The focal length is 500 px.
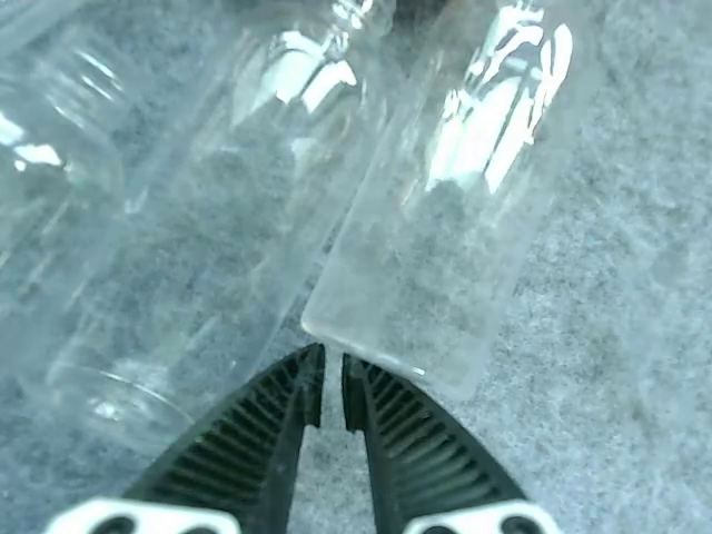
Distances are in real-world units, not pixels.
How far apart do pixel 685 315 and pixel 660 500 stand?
0.178 ft

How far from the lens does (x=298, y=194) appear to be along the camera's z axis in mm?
131

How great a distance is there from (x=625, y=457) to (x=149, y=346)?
0.133m

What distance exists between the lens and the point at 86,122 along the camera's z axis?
124 millimetres

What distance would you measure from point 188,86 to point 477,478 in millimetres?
113

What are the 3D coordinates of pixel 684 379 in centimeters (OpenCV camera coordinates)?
(9.3, 3.3, 14.9)

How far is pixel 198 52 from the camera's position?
0.130 m

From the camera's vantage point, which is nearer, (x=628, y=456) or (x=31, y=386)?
(x=31, y=386)

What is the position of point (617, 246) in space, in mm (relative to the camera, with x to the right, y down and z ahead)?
(73, -6, 147)

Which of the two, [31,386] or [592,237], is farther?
[592,237]

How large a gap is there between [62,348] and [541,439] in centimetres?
12.5

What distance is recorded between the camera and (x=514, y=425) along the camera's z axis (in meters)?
0.139

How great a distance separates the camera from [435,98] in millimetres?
140

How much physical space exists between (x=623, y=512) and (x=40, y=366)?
6.24 inches

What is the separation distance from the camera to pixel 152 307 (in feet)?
0.405

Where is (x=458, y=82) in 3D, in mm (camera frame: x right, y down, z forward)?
(25, -52, 141)

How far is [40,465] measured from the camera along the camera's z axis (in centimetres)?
11.6

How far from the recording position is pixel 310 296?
5.11 inches

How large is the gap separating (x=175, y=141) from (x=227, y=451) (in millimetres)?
79

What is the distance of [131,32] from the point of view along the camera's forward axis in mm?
127

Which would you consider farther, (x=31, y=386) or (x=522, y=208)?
(x=522, y=208)
